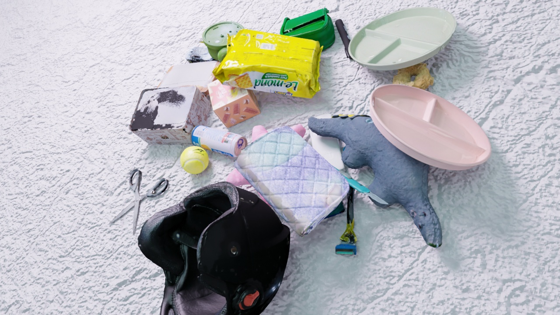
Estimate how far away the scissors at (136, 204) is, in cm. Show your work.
Edges: (135, 169), (113, 223)
Actual size parallel to the image plane: about 14.2 cm
Apparent size = sqrt((135 - 113)^2 + (223 - 169)^2) = 58 px
Focal length: about 400 px
Depth = focal length * actual size / apparent size = 400 * 14.2 / 58 = 97.9 cm
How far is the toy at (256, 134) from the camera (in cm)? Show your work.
Edges: (300, 124), (261, 198)
Actual size parallel to the image plane: about 17.8 cm
Apparent size = sqrt((300 - 261)^2 + (198 - 124)^2) = 84 px
Depth = focal length * actual size / apparent size = 400 * 17.8 / 84 = 84.8 cm
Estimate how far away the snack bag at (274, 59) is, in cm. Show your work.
Edges: (213, 69), (320, 86)
Actual size parallel to the image plane: about 25.3 cm
Apparent size = sqrt((320 - 213)^2 + (86 - 69)^2) = 108 px
Depth = focal length * actual size / apparent size = 400 * 25.3 / 108 = 93.7 cm
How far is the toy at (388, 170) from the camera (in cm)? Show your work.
Edges: (309, 118), (442, 242)
Actual size parallel to the image plane: about 34.0 cm
Apparent size = sqrt((442 - 309)^2 + (242 - 118)^2) = 182 px
Depth = focal length * actual size / apparent size = 400 * 34.0 / 182 = 74.7 cm
